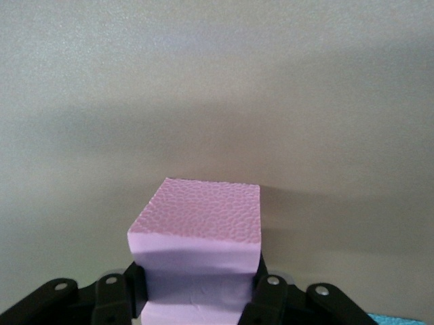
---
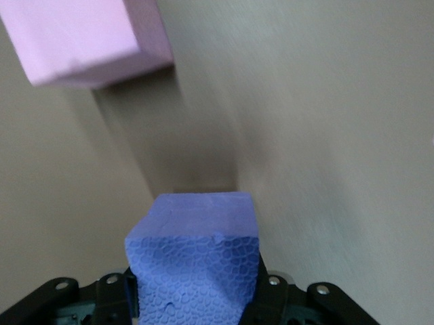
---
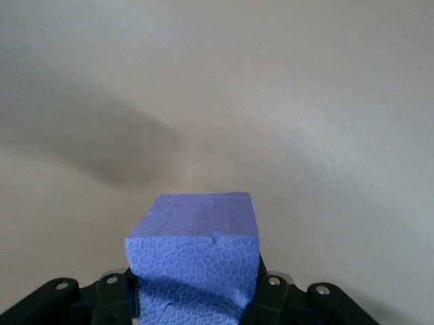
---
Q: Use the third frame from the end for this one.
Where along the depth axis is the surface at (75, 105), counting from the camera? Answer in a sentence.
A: The distance between the lens and the surface at (75, 105) is 158 mm.
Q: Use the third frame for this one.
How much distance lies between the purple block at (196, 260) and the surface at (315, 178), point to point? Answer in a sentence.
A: A straight line from the purple block at (196, 260) to the surface at (315, 178) would be 220 mm long.
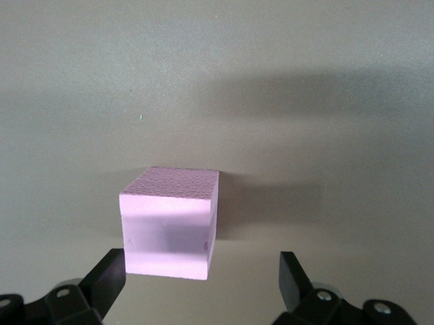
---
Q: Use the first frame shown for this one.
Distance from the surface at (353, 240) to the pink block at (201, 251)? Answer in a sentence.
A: The straight-line distance between the pink block at (201, 251) and the surface at (353, 240) is 107 mm.
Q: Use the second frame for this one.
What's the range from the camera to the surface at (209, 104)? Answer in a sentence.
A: Measured from the camera, the surface at (209, 104) is 183 mm away.
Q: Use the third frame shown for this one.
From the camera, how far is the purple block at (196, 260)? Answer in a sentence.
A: The purple block at (196, 260) sits 113 mm from the camera.
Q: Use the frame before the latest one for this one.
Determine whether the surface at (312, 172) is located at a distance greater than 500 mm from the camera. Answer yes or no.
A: No
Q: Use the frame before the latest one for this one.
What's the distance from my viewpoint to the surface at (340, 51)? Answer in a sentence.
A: The z-distance from the camera to the surface at (340, 51) is 257 mm.
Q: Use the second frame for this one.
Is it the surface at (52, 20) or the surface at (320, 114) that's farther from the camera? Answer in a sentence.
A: Of the surface at (52, 20) and the surface at (320, 114), the more distant from the viewpoint is the surface at (320, 114).
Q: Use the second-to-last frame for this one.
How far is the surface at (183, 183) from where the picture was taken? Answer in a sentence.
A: The distance between the lens and the surface at (183, 183) is 280 mm.
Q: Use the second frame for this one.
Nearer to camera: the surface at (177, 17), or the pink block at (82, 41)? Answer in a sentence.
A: Looking at the surface at (177, 17) and the pink block at (82, 41), the camera sits closer to the pink block at (82, 41).
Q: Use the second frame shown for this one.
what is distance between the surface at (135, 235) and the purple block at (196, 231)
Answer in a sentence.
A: The 3D distance between the surface at (135, 235) and the purple block at (196, 231) comes to 27 mm.
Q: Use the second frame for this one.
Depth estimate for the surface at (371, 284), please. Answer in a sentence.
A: Seen from the camera, the surface at (371, 284) lies at a depth of 205 mm.
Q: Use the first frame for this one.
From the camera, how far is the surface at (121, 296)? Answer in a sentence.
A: Along the camera's viewing axis, the surface at (121, 296) is 97 mm out.
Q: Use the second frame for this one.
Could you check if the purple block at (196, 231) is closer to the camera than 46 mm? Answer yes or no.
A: No
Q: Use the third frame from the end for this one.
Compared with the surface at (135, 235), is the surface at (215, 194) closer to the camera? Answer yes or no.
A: No
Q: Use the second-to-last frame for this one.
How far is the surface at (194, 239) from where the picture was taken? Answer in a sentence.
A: From the lens, the surface at (194, 239) is about 111 mm away.
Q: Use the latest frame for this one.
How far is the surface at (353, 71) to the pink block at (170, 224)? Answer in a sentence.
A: The actual distance between the surface at (353, 71) and the pink block at (170, 224) is close to 169 mm.
